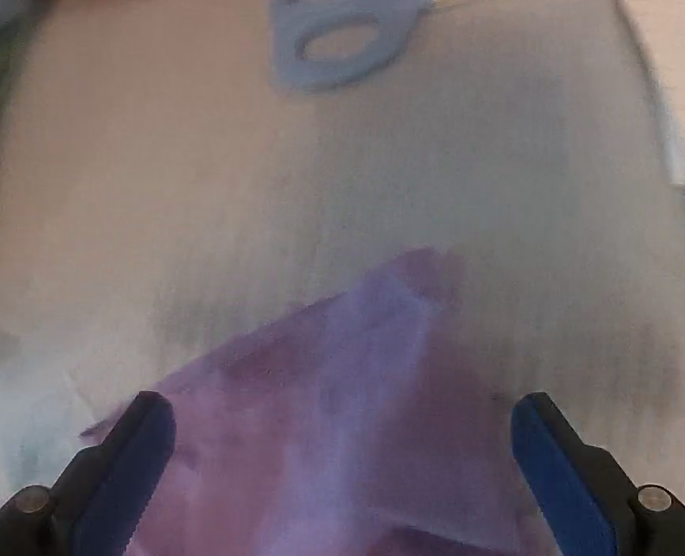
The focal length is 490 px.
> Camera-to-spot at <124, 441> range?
87mm
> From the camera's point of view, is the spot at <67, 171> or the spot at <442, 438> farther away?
the spot at <67, 171>
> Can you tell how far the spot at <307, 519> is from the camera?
132mm
